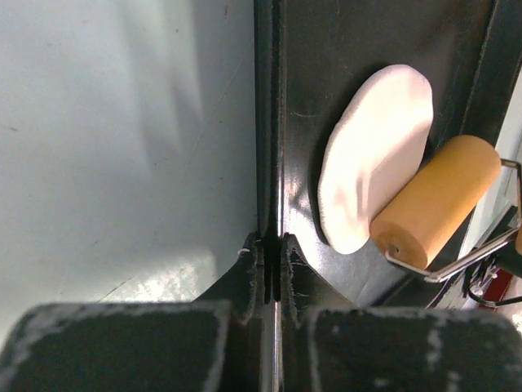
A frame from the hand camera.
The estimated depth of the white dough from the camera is 183 mm.
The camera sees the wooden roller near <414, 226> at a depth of 193 mm.
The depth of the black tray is 139 mm.
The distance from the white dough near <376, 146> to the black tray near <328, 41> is 65 mm.
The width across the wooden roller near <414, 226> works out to 38 mm.
